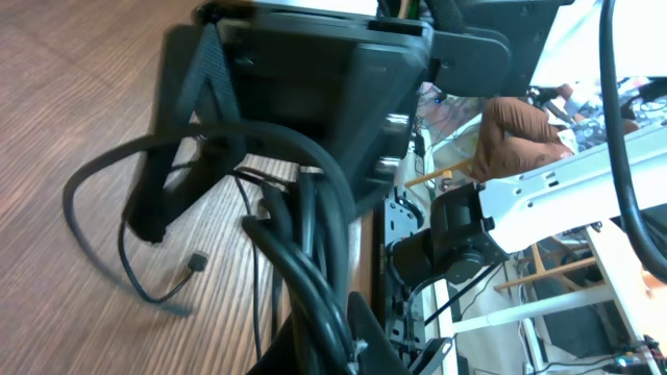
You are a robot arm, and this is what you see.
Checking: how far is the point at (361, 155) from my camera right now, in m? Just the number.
0.111
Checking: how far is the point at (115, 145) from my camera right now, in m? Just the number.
0.309
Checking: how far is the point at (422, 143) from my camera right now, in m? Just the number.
2.551
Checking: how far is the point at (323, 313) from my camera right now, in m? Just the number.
0.070
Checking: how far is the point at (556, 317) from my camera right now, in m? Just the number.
2.307
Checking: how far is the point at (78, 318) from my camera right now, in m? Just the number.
0.237
